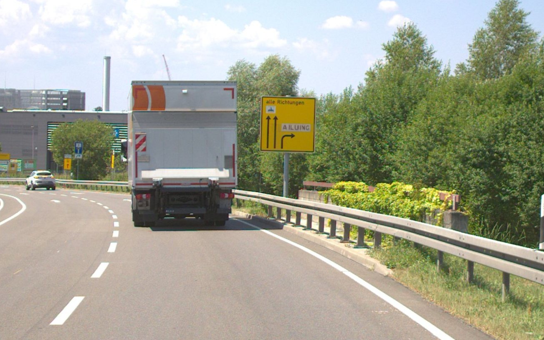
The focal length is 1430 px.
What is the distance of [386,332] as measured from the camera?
13.0 metres

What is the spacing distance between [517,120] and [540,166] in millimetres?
2386

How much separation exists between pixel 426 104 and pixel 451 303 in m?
48.9

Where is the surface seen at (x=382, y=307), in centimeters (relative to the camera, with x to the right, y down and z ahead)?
(120, 148, 1551)

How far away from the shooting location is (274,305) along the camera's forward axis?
51.1 ft

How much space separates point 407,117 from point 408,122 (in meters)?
0.27

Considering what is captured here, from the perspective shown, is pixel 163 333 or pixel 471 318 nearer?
pixel 163 333

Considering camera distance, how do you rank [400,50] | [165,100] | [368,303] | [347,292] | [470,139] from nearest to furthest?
[368,303], [347,292], [165,100], [470,139], [400,50]

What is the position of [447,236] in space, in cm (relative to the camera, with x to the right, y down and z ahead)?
(241, 90, 1958)

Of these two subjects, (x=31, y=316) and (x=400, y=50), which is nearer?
(x=31, y=316)

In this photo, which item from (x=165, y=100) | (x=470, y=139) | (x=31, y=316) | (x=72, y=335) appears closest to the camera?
(x=72, y=335)

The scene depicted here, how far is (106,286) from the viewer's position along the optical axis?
58.9ft

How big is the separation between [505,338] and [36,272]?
923cm

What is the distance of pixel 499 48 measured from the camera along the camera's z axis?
59898mm

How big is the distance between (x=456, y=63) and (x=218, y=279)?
1921 inches

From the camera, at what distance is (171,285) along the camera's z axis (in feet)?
59.3

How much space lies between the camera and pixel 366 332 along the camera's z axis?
42.9ft

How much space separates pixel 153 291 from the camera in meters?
17.3

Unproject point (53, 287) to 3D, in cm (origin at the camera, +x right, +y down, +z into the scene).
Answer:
(-272, 145, 1781)

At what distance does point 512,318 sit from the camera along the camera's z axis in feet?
44.6

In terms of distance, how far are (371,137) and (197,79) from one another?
106ft

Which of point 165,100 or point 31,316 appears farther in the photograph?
point 165,100

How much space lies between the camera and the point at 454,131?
5788 centimetres
